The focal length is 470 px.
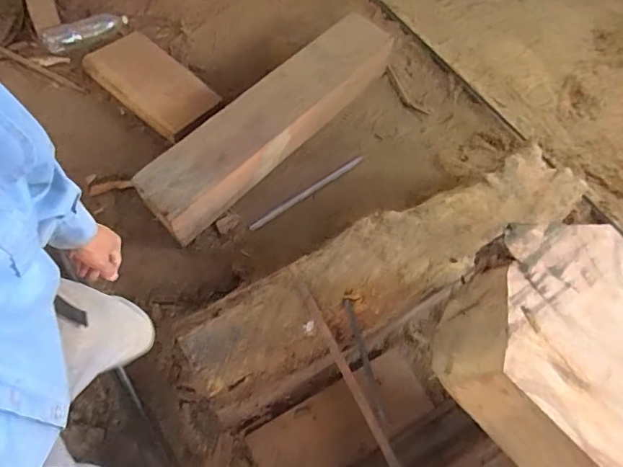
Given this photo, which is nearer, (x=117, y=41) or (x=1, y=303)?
(x=1, y=303)

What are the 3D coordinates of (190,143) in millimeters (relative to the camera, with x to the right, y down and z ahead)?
(-369, -273, 1438)

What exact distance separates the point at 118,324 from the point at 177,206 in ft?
2.004

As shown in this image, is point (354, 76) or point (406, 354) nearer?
point (406, 354)

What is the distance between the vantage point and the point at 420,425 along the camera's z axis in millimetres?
1222

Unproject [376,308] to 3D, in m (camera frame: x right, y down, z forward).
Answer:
(0.162, 0.187, 1.175)

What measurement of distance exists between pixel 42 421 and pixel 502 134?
1.661 meters

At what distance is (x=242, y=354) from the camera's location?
1066mm

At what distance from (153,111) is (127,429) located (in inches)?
37.89

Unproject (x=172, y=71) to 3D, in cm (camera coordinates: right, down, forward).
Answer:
(-47.3, -55.2, 161.3)

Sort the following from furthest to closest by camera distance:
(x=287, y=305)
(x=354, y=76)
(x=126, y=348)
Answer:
(x=354, y=76) > (x=287, y=305) > (x=126, y=348)

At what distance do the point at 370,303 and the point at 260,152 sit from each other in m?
0.554

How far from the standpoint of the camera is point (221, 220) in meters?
1.484

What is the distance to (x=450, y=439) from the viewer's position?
1165 millimetres

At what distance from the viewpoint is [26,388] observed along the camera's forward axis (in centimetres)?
35.1

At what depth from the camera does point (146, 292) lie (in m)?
1.366

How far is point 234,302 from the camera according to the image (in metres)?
1.164

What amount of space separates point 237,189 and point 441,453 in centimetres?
91.7

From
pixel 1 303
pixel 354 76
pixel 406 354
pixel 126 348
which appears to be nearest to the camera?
pixel 1 303

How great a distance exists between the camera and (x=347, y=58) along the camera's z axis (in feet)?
5.055

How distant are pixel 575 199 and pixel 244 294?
94.3 cm

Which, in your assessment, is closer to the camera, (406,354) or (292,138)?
(406,354)

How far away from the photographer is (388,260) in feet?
3.938
